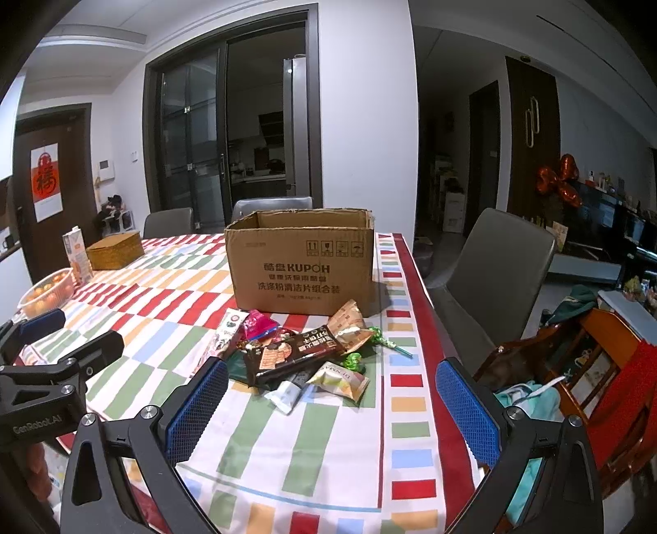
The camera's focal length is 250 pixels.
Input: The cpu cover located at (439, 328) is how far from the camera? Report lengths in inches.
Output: I can't tell, because I don't see any cpu cover.
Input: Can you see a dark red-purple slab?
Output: No.
Input: Find the dark brown packet. Give the pixel, then the depth in inches.
Output: (288, 355), 11.5 inches
Input: Guess how far point (313, 83) is from the lens. Report lengths in inches.
Output: ~47.4 inches.
